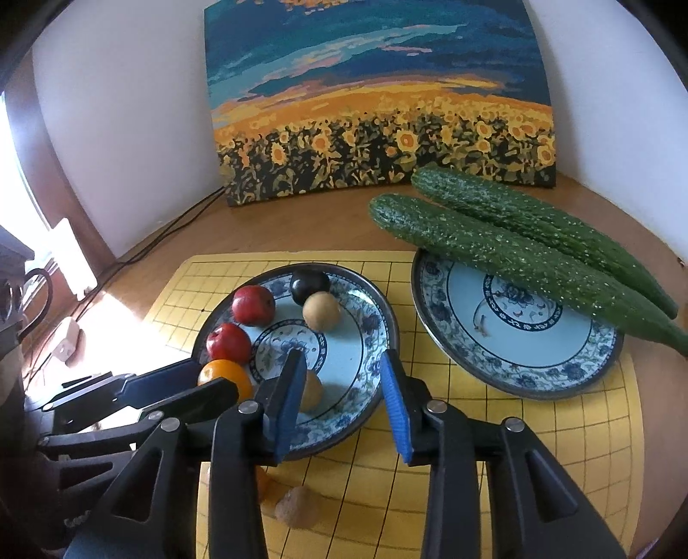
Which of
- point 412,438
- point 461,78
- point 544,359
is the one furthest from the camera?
point 461,78

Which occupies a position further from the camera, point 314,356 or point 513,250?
point 314,356

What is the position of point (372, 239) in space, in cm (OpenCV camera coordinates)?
(2.6, -4.7, 25.0)

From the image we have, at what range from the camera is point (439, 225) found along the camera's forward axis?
162 millimetres

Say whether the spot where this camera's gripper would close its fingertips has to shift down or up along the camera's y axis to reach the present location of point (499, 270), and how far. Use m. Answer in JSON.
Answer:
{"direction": "up", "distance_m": 0.048}

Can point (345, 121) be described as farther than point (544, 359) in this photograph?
Yes

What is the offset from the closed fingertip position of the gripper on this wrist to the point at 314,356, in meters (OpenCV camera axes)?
(-0.021, 0.007, 0.037)

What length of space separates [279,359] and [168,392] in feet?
0.256

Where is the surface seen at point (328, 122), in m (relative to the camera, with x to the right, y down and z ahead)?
(-0.021, -0.213, 0.290)

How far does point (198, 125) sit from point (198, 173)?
0.304 ft

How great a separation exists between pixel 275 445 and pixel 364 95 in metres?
0.352

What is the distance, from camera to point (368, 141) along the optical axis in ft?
0.968

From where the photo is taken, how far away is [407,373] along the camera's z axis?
150 millimetres

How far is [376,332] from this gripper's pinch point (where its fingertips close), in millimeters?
41

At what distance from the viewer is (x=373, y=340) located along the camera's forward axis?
162 millimetres

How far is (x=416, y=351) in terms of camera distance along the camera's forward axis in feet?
0.521

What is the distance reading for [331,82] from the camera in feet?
0.857

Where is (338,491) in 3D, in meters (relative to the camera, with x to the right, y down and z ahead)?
(-0.003, 0.107, 0.109)

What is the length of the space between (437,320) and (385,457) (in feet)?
0.283

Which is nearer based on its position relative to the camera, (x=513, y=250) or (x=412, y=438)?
(x=412, y=438)

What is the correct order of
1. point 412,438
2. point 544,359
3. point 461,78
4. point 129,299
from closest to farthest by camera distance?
point 412,438 < point 544,359 < point 461,78 < point 129,299

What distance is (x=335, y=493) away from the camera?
0.109m

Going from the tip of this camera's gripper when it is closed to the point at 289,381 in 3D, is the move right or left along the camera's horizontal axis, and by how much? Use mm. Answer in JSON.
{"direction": "left", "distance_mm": 22}

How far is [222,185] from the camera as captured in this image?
1.384 ft

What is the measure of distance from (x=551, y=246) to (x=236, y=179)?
39.5 centimetres

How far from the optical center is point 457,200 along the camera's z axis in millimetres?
192

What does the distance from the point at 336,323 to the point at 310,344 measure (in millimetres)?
22
